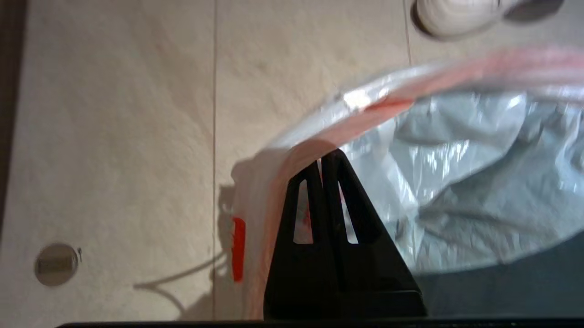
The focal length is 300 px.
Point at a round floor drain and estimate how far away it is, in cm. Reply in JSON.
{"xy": [56, 264], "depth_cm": 45.1}
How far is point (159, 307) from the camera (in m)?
0.44
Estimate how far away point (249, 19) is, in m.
0.49
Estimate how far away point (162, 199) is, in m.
0.46
